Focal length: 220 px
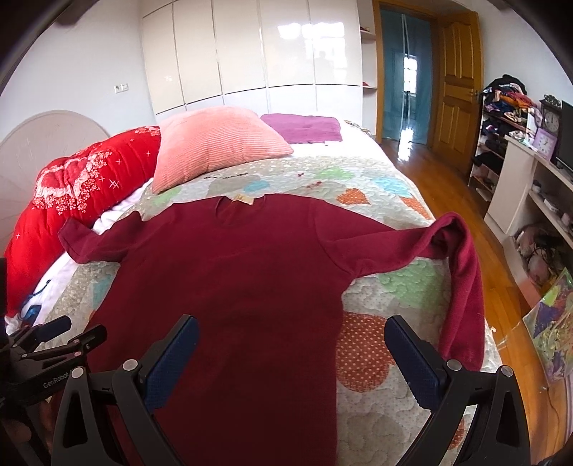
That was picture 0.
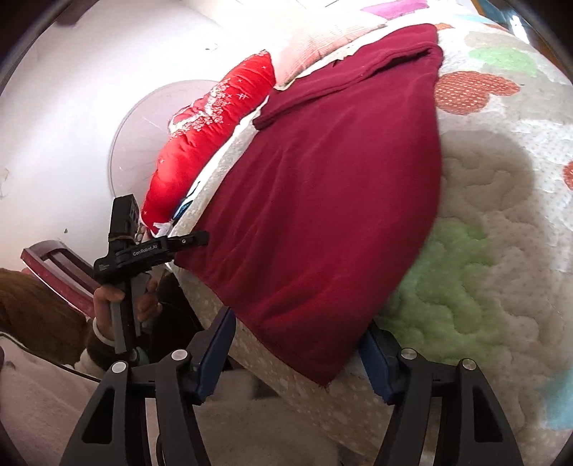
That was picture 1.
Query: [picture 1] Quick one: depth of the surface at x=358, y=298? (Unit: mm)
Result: 109
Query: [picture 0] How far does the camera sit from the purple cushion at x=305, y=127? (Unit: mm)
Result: 766
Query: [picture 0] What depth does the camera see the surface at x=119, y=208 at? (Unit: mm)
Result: 539
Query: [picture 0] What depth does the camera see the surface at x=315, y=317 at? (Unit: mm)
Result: 221
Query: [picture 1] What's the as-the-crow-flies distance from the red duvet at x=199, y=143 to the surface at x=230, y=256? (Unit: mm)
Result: 594
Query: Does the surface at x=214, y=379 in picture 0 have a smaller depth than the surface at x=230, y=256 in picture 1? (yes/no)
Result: yes
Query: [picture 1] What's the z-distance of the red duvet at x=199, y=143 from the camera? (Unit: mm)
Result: 627
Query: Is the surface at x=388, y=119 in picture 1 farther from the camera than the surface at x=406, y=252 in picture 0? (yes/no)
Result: no
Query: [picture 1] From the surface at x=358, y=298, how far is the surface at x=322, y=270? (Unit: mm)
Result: 35
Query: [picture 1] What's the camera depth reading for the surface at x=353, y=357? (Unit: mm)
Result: 114
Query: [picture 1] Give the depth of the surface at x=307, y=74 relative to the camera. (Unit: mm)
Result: 464
